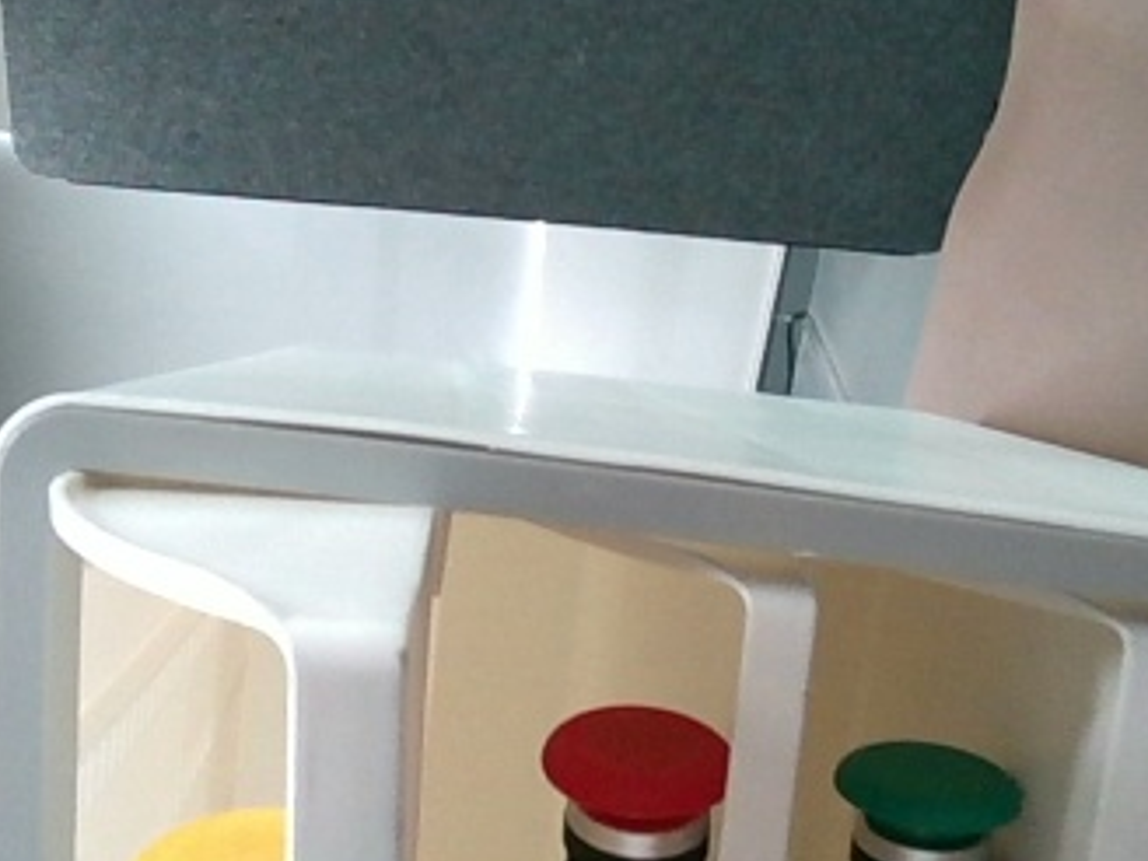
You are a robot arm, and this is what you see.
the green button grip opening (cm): 3.6
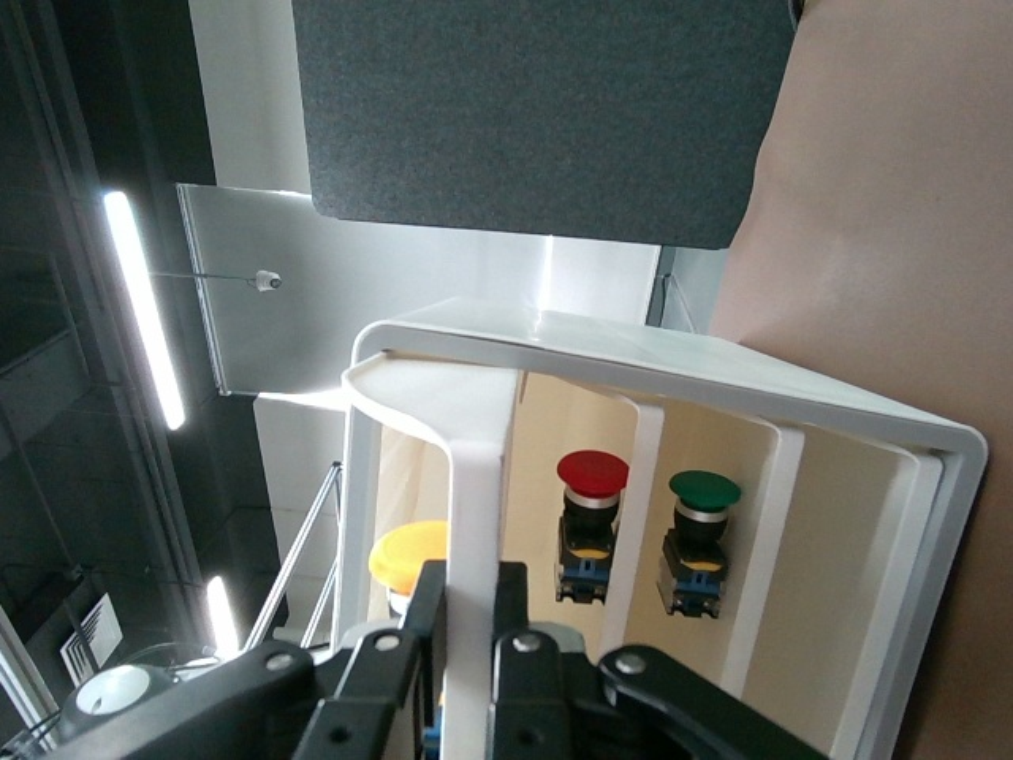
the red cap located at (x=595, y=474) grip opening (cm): 3.3
